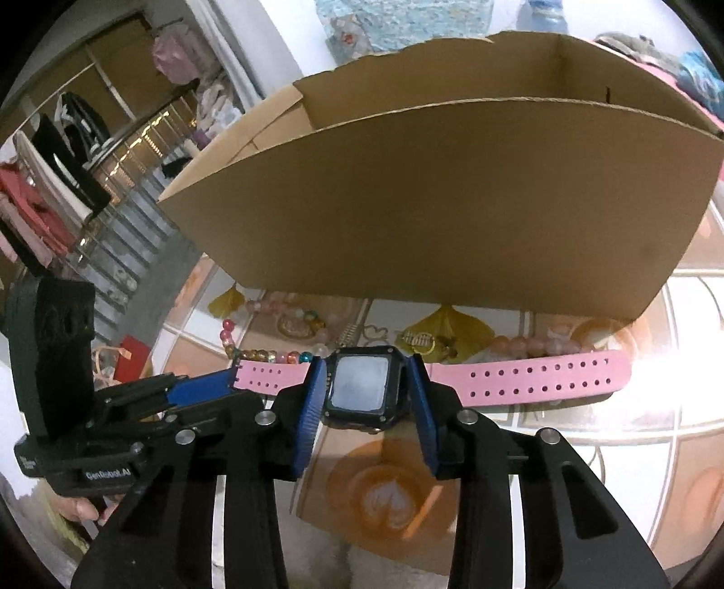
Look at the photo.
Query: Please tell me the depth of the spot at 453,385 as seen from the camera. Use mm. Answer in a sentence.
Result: Its depth is about 119 millimetres.
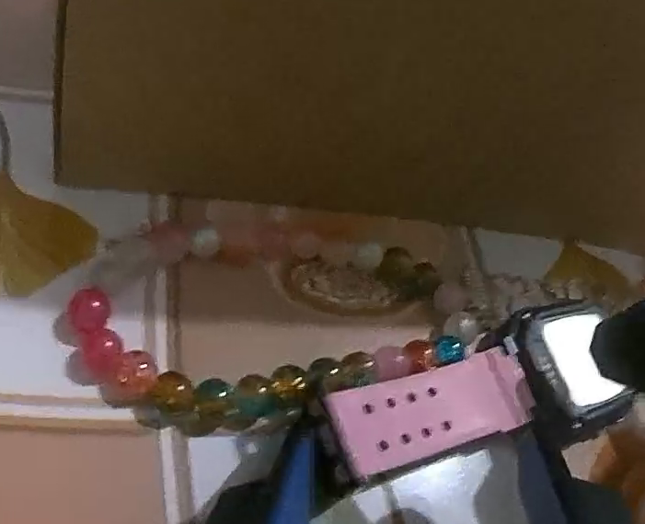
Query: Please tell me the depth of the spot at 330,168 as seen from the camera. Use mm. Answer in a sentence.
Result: Its depth is about 152 millimetres.
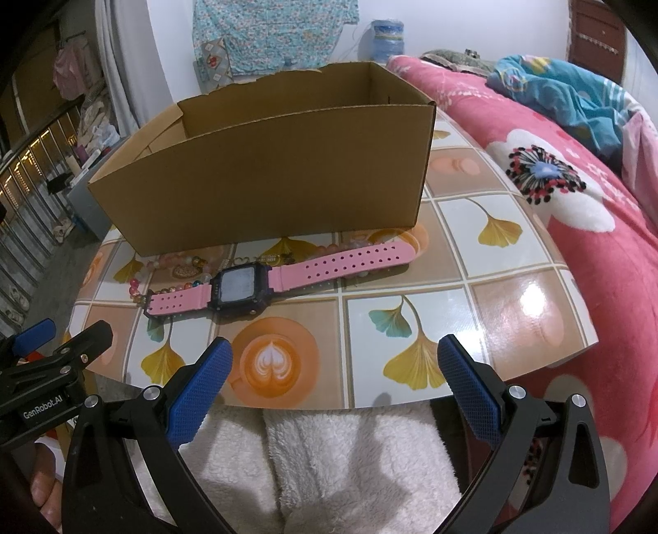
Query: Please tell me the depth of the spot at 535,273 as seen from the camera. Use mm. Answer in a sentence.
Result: Its depth is about 165 millimetres.
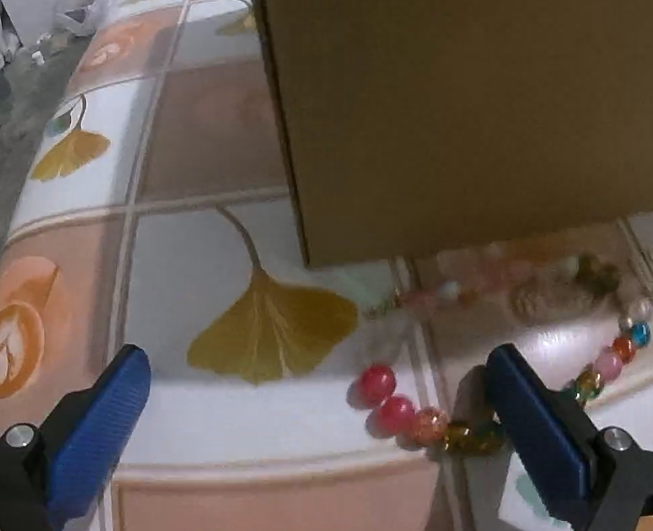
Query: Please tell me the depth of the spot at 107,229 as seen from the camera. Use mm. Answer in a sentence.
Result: Its depth is about 145 millimetres.
